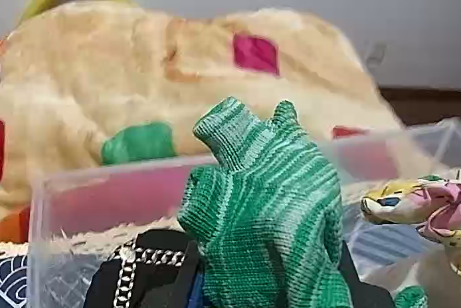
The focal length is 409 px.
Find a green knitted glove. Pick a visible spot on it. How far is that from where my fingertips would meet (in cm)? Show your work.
Where the fingertips would meet: at (269, 257), depth ≈ 13.1 cm
Green knitted glove: at (269, 225), depth ≈ 9.6 cm
Ahead = object depth - fingertip depth = 9.6 - 13.1 = -3.5 cm
Right of the fingertips ≈ 0.0 cm
Down from the fingertips ≈ -1.7 cm
Total distance = sqrt(ahead^2 + right^2 + down^2) = sqrt((-3.5)^2 + 0.0^2 + (-1.7)^2) = 3.9 cm
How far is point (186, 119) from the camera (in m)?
0.521
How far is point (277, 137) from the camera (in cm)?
11.8
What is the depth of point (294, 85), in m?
0.656
